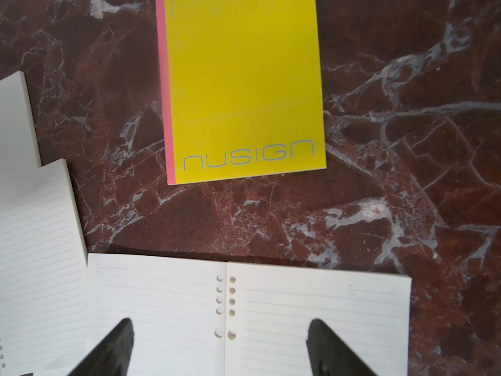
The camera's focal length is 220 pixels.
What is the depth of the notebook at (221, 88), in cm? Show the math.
True span ≈ 15.2 cm
Edges: (161, 92), (321, 82)
Span in pixels = sqrt((321 - 161)^2 + (92 - 82)^2) = 160 px
Distance = focal length * true span / span in pixels = 220 * 15.2 / 160 = 20.9 cm
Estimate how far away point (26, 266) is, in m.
0.265
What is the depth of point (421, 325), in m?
0.182
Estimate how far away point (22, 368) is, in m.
0.266
